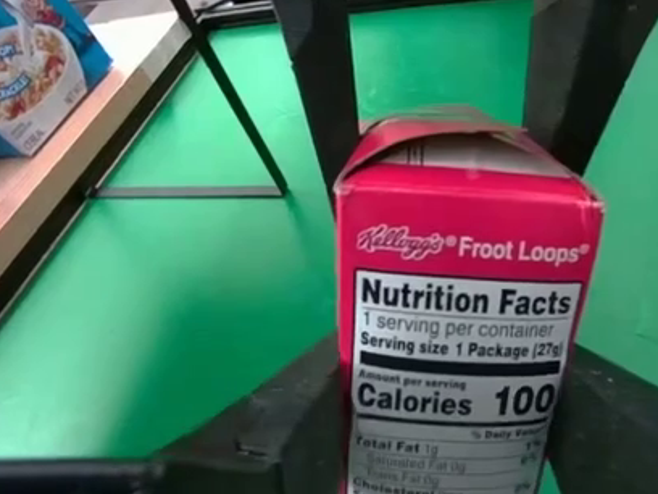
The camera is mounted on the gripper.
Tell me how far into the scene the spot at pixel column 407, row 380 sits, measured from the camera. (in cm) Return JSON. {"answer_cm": 9}
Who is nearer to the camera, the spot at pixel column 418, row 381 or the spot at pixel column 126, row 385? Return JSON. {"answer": "spot at pixel column 418, row 381"}
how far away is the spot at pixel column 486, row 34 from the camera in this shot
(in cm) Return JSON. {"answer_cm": 46}
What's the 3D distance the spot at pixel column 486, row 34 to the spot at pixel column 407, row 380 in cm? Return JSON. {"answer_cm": 45}
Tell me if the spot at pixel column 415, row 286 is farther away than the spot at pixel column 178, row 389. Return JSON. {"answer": false}
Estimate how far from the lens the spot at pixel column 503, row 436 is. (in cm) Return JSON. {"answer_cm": 9}
